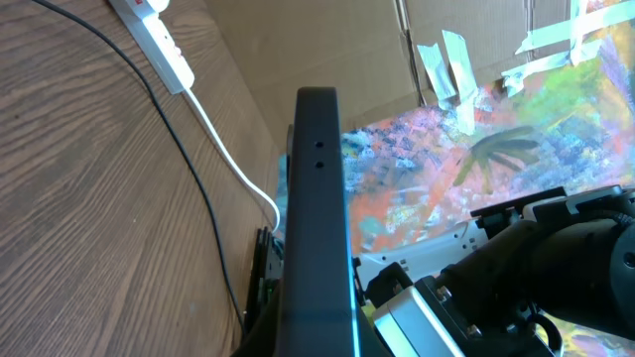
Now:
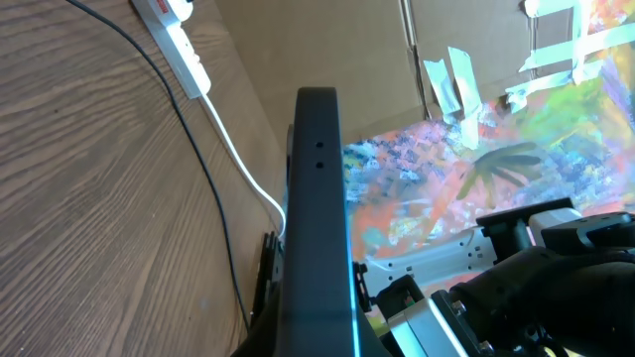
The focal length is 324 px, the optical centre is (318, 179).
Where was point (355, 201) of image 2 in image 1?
[351, 191]
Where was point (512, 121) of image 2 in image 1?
[509, 105]
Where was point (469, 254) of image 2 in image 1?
[464, 246]
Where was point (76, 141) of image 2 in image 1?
[43, 148]
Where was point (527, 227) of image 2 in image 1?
[520, 216]
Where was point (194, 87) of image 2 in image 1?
[176, 82]
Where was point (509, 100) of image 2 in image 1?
[505, 84]
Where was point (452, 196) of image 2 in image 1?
[449, 183]
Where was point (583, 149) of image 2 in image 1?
[581, 131]
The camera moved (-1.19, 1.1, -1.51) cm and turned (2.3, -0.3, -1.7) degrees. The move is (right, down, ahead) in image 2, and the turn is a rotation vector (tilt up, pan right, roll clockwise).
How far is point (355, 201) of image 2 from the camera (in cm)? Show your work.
In image 1: (351, 191)
Lens distortion: small
Corrected for the turn = (351, 191) rotated by (-2.3, 0.3, 1.7) degrees = (352, 205)
Shift in y = 205 - 201 = 4 px, too small to triangulate
Estimated depth ≈ 112.0 cm
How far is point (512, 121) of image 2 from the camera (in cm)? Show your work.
In image 1: (509, 105)
Lens distortion: small
Corrected for the turn = (509, 105) rotated by (-2.3, 0.3, 1.7) degrees = (512, 124)
Shift in y = 124 - 121 = 3 px, too small to triangulate
Estimated depth ≈ 98.5 cm
